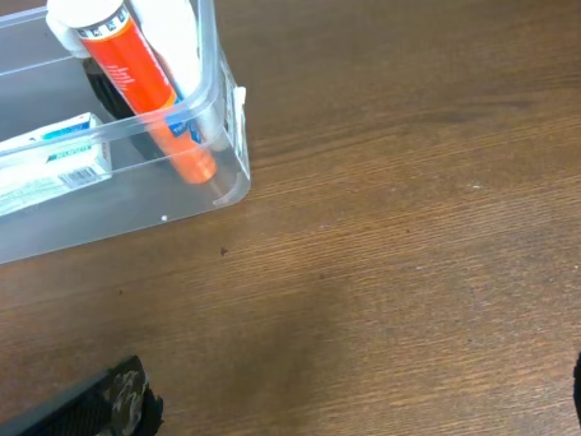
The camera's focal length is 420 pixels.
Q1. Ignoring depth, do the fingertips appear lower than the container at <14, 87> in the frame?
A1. Yes

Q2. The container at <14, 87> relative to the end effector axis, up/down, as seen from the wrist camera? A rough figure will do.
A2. 40 mm up

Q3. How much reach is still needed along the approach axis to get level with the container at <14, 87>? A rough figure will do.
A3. 252 mm

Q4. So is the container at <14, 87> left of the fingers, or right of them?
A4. Left

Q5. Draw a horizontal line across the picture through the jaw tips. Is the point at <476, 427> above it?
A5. No

